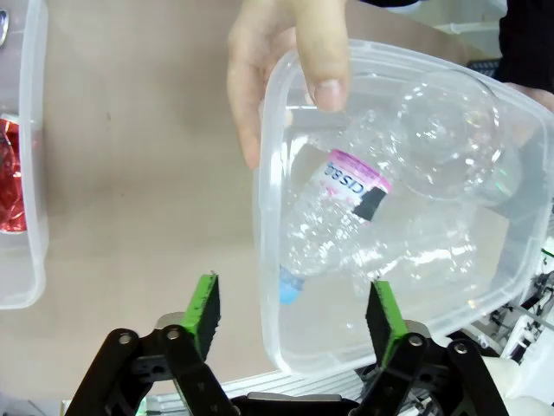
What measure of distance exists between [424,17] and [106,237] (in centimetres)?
153.9

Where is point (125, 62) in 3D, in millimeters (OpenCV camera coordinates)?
(-167, -164, 290)

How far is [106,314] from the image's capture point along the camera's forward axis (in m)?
0.37

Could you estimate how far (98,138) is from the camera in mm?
306

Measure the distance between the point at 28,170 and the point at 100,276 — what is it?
18.4 centimetres

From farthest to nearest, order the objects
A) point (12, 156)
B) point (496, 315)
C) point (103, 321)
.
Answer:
point (496, 315)
point (103, 321)
point (12, 156)

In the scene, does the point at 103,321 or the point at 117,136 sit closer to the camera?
the point at 117,136

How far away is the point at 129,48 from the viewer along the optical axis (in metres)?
0.29

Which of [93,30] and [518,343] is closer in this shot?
[93,30]

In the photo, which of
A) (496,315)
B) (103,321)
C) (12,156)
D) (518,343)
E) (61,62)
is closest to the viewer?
(12,156)

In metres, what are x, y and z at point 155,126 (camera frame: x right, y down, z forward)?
(-0.137, -0.096, 0.327)

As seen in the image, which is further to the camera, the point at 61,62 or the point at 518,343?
the point at 518,343

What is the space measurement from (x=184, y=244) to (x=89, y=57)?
25.5 cm

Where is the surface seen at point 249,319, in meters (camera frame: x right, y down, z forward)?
(-0.041, 0.162, 0.458)

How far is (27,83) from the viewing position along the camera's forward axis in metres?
0.19

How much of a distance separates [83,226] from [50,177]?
0.07m

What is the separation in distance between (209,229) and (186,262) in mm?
54

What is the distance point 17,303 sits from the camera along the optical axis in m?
0.23

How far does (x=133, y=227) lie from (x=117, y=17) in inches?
9.78

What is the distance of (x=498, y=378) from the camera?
1.799 feet

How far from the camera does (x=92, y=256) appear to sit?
34.2 cm

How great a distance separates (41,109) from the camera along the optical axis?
268 millimetres

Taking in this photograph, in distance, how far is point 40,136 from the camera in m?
0.27
